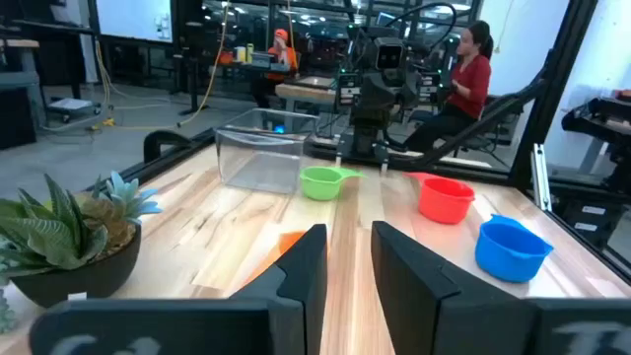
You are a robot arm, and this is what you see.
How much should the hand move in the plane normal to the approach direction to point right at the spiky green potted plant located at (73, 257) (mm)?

You'd move 195 millimeters left and 80 millimeters down.

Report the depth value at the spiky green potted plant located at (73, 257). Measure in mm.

238 millimeters, roughly.

